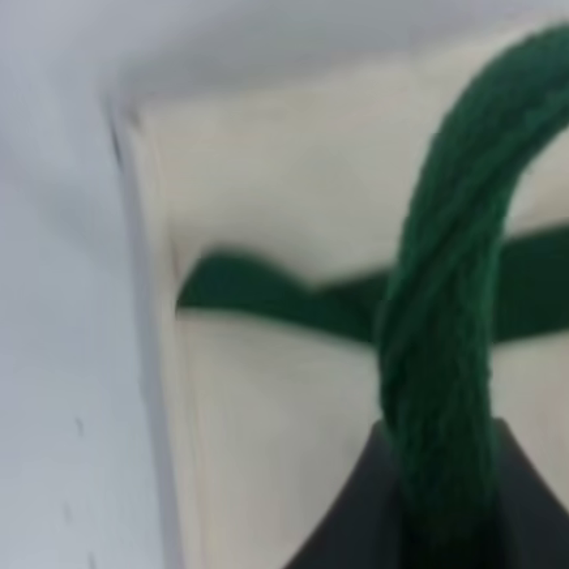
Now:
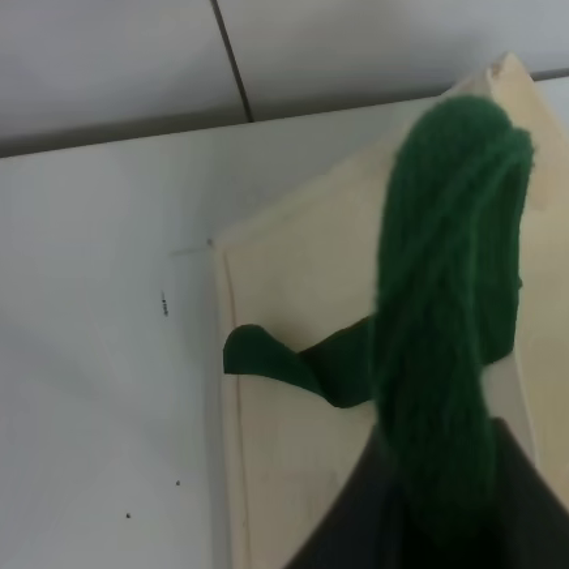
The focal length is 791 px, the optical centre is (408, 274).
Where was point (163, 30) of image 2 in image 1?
out of view
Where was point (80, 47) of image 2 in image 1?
out of view
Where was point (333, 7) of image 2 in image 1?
out of view
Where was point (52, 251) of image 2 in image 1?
out of view
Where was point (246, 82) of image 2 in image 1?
out of view
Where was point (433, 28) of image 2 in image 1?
out of view
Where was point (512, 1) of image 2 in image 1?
out of view
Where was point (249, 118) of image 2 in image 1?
out of view
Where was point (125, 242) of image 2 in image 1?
[63, 46]
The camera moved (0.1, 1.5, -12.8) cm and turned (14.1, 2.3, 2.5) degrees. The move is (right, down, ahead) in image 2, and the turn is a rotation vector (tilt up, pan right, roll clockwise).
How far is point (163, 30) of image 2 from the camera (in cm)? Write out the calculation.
Same point in image 1: out of view, so can't triangulate
Estimated depth ≈ 51.0 cm
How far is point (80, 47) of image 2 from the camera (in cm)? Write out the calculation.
Same point in image 1: out of view, so can't triangulate
Estimated depth ≈ 51.6 cm
